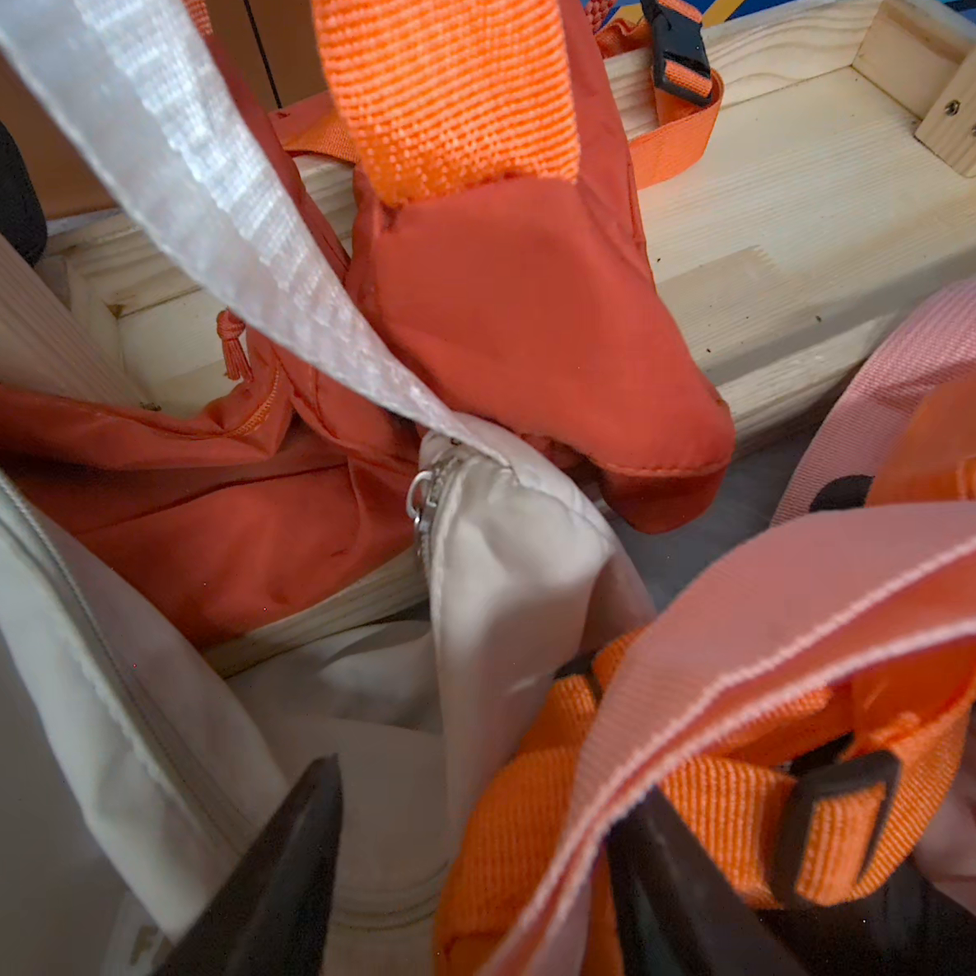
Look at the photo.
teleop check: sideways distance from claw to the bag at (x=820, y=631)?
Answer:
right by 2 inches
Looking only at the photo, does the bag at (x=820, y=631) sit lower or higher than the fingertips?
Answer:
higher
